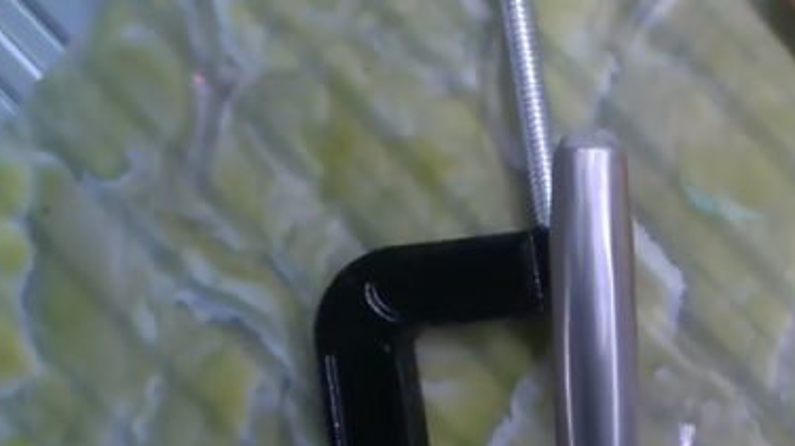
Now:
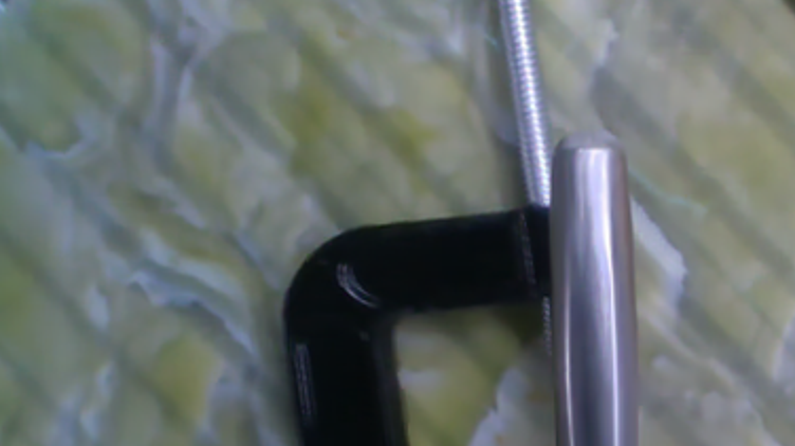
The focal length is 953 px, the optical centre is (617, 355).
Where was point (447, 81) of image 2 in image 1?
[462, 112]
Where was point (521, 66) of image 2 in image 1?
[528, 98]
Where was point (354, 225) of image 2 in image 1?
[378, 245]
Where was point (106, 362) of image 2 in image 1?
[155, 374]
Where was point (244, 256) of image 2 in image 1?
[279, 276]
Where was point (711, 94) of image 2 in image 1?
[707, 120]
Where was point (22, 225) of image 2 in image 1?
[79, 249]
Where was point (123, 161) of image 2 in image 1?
[170, 190]
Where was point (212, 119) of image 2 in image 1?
[250, 150]
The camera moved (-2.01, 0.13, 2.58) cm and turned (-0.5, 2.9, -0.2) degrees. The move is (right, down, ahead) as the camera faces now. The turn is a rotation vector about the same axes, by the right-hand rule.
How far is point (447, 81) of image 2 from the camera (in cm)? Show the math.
In image 1: (462, 112)
Lens distortion: small
Without the rotation = (462, 112) rotated by (0.5, -2.9, 0.2) degrees = (412, 100)
Shift in x = 412 - 447 = -35 px
Pixels from centre = 412 - 617 = -205 px
Depth = (focal length × move right - pixels from centre × move ahead) / shift = (953 × (-2.01) - (-205) × 2.58) / (-35) = (-1915.53 - (-528.9)) / (-35) = -1386.63 / (-35) = 39.6 cm
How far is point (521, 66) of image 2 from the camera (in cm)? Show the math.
In image 1: (528, 98)
Lens distortion: small
Without the rotation = (528, 98) rotated by (0.5, -2.9, 0.2) degrees = (480, 87)
Shift in x = 480 - 521 = -41 px
Pixels from centre = 480 - 617 = -137 px
Depth = (focal length × move right - pixels from centre × move ahead) / shift = (953 × (-2.01) - (-137) × 2.58) / (-41) = (-1915.53 - (-353.46)) / (-41) = -1562.07 / (-41) = 38.1 cm
